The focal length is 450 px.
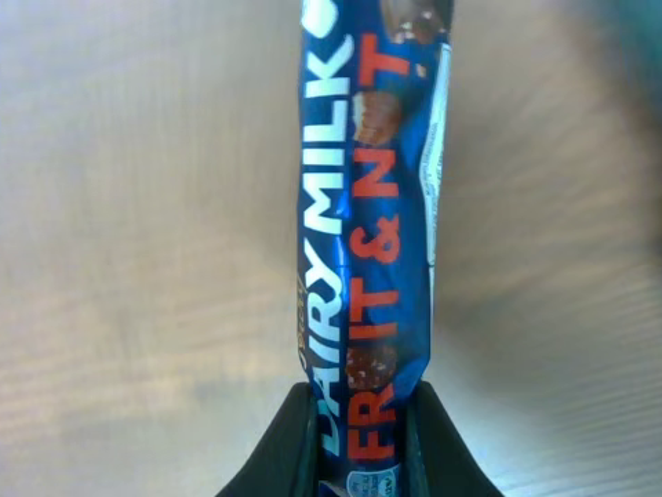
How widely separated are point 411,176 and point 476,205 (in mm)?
157

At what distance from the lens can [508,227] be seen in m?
0.21

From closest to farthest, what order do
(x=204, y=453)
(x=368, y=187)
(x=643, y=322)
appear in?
(x=368, y=187)
(x=643, y=322)
(x=204, y=453)

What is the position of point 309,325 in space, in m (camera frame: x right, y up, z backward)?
(-0.004, -0.013, -0.079)

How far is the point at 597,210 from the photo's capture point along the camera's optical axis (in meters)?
0.20

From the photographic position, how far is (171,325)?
0.24 metres

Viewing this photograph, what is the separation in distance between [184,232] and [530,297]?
0.598 ft

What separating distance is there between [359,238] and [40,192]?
271 millimetres

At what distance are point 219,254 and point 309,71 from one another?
18.0cm

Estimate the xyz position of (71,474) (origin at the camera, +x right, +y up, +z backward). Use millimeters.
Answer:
(-135, -117, -238)

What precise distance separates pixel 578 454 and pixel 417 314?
16.7 centimetres

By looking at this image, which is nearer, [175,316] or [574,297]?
[574,297]

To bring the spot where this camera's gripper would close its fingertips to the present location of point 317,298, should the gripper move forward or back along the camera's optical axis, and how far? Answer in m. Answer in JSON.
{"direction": "back", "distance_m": 0.018}

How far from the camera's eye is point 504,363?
0.663ft

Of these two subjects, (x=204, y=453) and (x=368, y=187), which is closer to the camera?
(x=368, y=187)

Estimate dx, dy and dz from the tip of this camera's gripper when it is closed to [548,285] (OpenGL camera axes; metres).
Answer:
(0.097, 0.017, -0.109)

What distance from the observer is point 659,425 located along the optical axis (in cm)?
18.4

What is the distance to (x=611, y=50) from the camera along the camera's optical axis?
217 millimetres

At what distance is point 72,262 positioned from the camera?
0.26m

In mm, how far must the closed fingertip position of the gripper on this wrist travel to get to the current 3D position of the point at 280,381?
135

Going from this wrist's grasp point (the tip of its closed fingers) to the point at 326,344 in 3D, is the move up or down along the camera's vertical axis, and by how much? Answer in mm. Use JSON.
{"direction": "up", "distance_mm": 18}

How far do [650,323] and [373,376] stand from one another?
0.18 m

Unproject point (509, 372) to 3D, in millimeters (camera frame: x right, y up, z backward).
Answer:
(82, -57, -201)

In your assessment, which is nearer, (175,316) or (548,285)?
(548,285)

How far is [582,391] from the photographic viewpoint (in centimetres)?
19.3

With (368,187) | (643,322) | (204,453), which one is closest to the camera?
(368,187)

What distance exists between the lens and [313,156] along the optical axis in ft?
0.25
